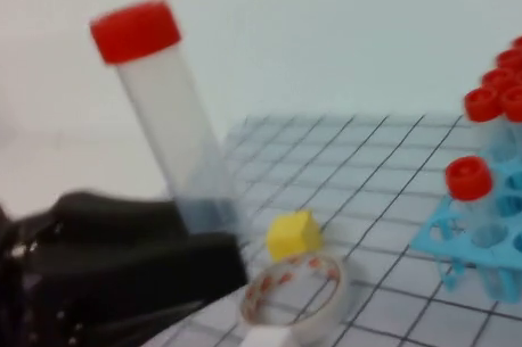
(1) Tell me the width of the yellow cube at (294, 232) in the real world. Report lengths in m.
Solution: 0.046
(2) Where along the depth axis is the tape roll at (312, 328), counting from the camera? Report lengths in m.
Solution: 0.490
